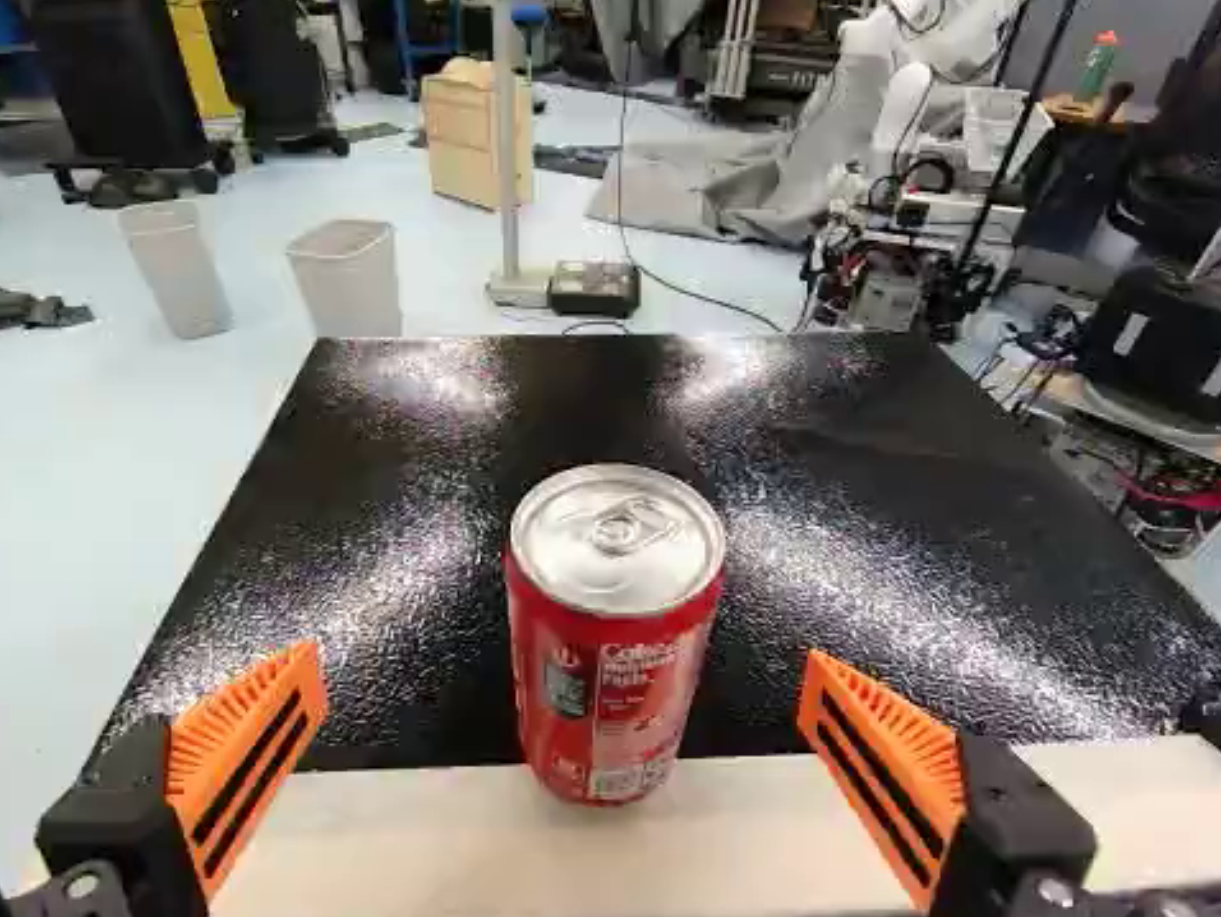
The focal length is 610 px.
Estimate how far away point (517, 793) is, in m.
0.216
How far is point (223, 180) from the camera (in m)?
3.810
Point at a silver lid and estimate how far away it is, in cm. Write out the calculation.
Position in the image: (614, 537)
Endpoints: (512, 541), (724, 541)
Size in the image = 724 − 512 = 212 px
Physical size ≈ 5.5 cm
Distance = focal length × physical size / size in the image = 610 × 5.5 / 212 = 15.8 cm
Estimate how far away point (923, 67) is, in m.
1.711
